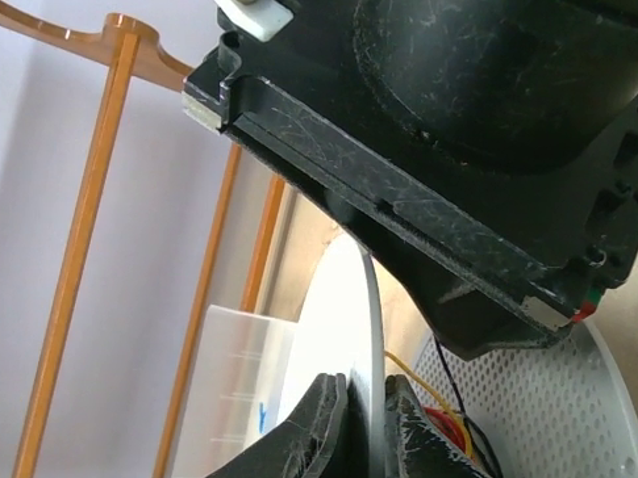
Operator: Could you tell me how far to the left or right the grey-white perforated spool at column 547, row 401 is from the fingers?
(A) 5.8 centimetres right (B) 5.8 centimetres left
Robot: (A) 5.8 centimetres right
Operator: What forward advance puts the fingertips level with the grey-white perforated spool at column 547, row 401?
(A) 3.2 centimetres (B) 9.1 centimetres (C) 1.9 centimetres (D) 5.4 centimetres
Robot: (C) 1.9 centimetres
